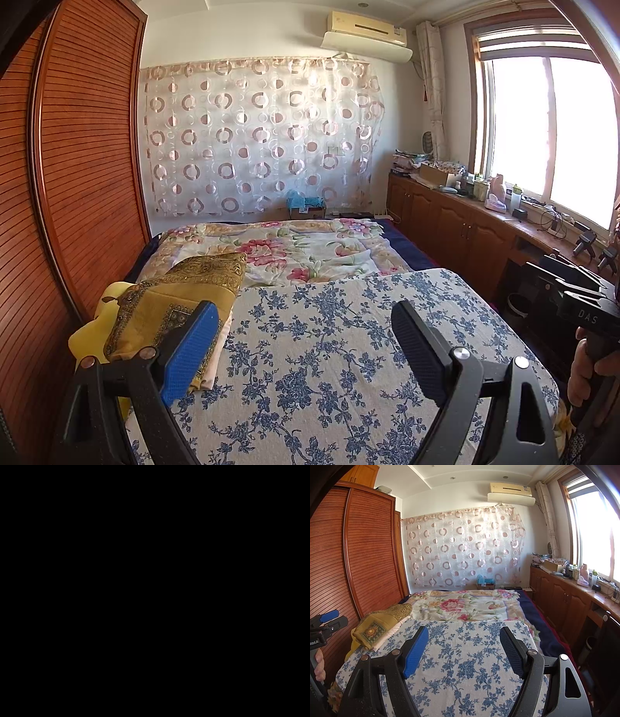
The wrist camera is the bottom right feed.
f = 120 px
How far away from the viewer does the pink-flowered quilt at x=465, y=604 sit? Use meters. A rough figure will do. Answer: ~1.24m.
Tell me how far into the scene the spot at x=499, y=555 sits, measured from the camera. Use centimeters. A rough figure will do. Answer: ~193cm.
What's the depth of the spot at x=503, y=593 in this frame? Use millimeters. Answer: ~1409mm.
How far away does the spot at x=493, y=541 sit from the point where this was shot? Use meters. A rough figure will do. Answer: ~1.85m.
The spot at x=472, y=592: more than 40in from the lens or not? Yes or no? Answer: Yes.
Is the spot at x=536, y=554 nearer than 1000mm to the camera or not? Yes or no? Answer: No.
